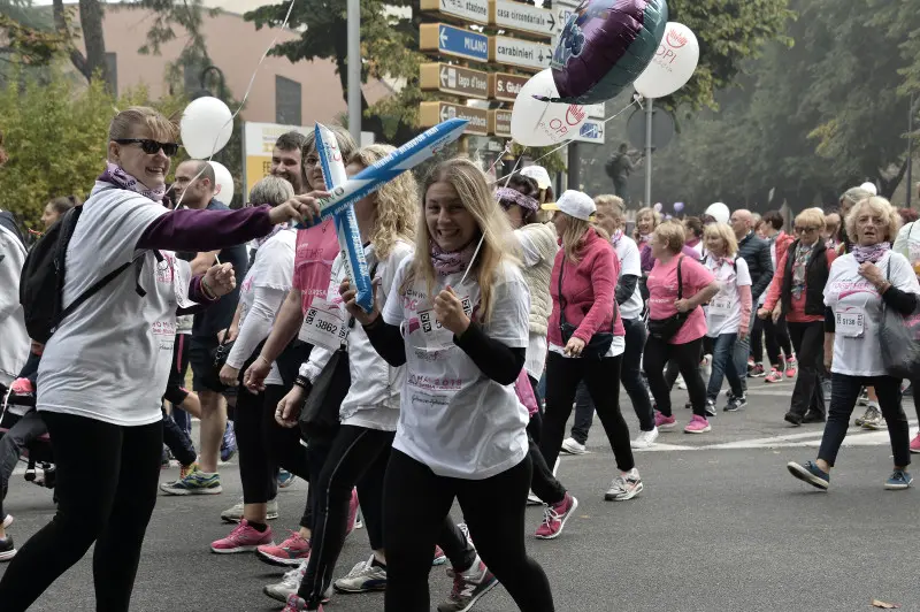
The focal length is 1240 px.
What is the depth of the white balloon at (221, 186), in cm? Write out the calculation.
Edges: (220, 163), (225, 205)
Physical size ≈ 37.0 cm
Size in pixels = √((225 − 220)² + (205 − 163)²) = 42 px
Distance from the camera = focal length × physical size ÷ size in pixels = 1240 × 37.0 ÷ 42 = 1092.4 cm
